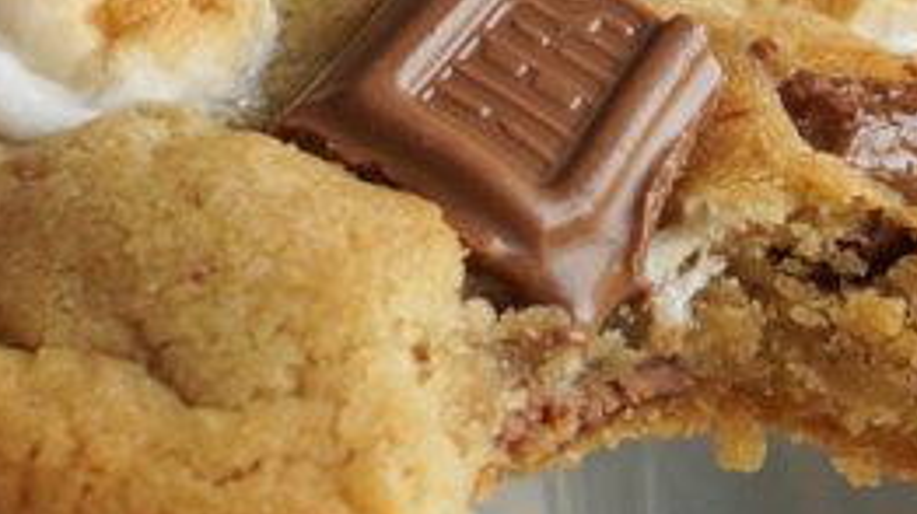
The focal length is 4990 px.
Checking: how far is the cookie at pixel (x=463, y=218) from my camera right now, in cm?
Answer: Estimated at 25.1 cm.
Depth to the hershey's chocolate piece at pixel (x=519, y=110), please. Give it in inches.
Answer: Roughly 10.1 in from the viewpoint.
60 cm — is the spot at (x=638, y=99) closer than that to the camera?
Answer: yes
